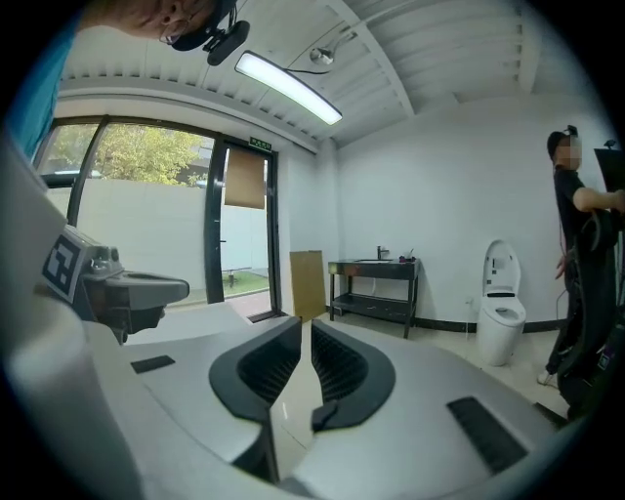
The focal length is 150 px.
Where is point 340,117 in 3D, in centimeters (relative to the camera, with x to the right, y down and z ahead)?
(35.9, -148.8, 138.7)

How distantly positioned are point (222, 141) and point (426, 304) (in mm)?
3420

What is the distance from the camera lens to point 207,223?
1.56 meters

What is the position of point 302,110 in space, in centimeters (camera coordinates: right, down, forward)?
(-10.4, -191.8, 167.4)

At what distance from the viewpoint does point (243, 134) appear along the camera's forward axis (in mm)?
1719

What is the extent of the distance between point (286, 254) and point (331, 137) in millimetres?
2180

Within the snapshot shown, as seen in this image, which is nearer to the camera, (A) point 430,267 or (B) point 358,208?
(A) point 430,267

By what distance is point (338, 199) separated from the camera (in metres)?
2.28

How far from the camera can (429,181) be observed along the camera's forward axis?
1391 millimetres

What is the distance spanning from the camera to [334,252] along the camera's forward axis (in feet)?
7.28

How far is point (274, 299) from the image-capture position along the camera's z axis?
2142 millimetres

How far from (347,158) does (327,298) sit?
7.687 feet

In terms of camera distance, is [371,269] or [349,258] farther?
[349,258]

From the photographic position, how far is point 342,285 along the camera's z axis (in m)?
2.17

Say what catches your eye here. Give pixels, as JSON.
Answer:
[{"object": "person", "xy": [573, 231]}]

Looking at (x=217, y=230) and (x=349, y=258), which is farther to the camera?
(x=349, y=258)

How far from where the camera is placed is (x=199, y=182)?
1513mm

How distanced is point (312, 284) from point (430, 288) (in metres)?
1.58
